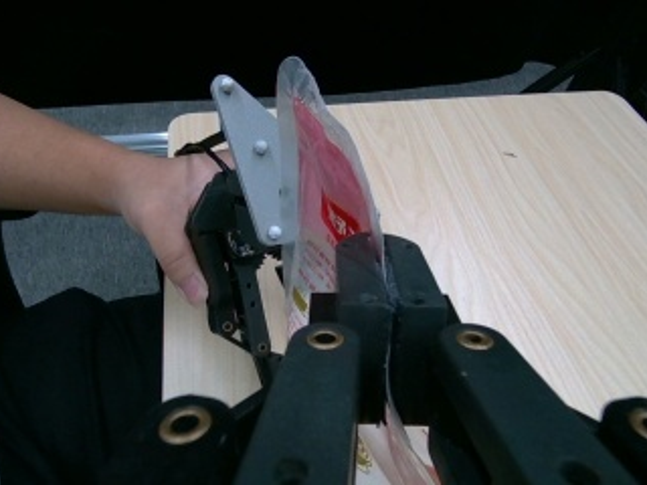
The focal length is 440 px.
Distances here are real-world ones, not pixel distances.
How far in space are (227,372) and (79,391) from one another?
15.0 cm

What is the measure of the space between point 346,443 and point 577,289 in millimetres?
413

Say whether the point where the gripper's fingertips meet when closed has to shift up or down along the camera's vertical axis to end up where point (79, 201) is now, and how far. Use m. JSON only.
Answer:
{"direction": "up", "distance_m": 0.034}

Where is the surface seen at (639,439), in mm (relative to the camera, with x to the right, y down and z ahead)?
(39, 24, 52)

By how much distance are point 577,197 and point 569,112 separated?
155 millimetres

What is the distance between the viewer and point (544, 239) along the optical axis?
0.427 metres

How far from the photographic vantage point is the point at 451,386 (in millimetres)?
66

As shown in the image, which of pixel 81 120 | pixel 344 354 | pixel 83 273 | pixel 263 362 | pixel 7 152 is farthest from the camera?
pixel 81 120

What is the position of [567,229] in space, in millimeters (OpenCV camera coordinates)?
(247, -13, 437)

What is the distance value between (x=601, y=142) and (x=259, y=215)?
19.96 inches

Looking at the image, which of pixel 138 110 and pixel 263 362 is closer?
pixel 263 362

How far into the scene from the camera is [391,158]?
19.01 inches

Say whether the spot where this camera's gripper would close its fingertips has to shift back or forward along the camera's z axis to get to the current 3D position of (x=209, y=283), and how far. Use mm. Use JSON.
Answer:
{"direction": "forward", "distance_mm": 116}

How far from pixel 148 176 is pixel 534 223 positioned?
0.364 meters

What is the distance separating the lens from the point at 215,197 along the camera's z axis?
0.717 feet

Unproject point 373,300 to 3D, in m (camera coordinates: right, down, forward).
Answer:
(0.009, 0.011, 0.083)

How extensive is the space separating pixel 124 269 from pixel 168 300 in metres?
0.816

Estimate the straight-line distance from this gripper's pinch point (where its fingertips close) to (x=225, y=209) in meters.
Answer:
0.124

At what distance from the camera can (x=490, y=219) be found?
439 millimetres

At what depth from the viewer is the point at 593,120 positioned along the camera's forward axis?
1.800 ft

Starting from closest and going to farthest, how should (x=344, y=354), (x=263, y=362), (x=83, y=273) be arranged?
1. (x=344, y=354)
2. (x=263, y=362)
3. (x=83, y=273)

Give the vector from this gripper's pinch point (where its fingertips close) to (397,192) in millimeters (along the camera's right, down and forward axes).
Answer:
(64, -58, 340)

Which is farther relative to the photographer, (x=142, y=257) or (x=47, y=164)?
(x=142, y=257)

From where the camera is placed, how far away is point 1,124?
0.287 m

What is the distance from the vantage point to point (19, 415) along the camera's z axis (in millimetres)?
356

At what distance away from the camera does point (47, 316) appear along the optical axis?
0.428 metres

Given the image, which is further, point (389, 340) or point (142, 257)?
point (142, 257)
